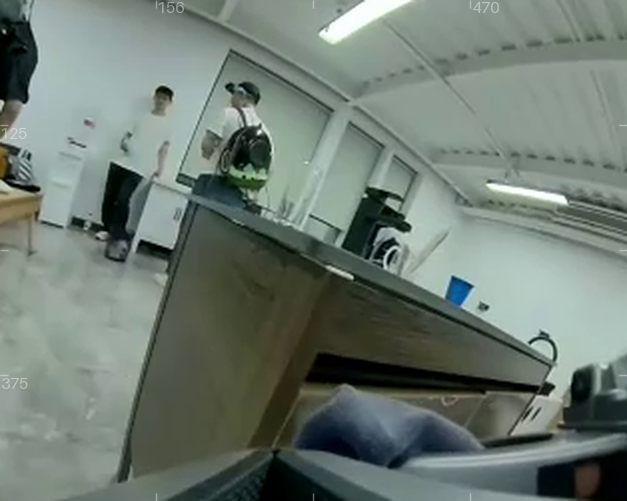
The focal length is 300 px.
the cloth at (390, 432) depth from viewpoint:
11.2 cm
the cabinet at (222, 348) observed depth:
26.1 cm
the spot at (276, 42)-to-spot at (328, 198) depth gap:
113.1 cm
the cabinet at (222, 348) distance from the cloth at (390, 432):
19.1 cm
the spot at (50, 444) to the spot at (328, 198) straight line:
426.4 cm
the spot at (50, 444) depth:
52.7 cm
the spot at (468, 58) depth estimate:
256.9 cm
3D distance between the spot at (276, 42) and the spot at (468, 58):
210.3 cm
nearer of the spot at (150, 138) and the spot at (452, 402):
The spot at (452, 402)
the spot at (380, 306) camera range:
20.7 cm
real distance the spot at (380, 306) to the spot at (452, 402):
23.4 cm
